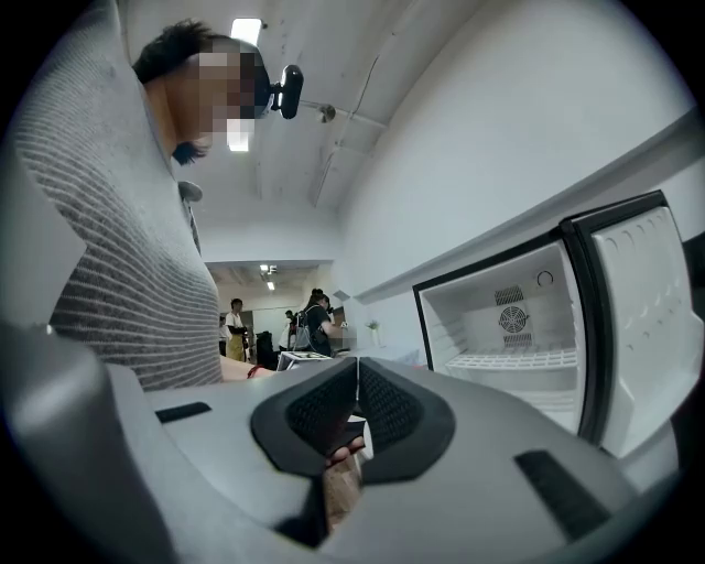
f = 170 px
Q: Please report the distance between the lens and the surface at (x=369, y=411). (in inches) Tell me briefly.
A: 3.5 in.
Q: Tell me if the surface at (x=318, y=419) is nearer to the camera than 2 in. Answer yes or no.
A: no
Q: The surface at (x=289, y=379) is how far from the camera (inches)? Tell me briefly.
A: Approximately 2.8 in.
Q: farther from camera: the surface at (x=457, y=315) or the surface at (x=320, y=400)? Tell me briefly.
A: It's the surface at (x=457, y=315).
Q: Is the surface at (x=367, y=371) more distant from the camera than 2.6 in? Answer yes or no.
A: yes
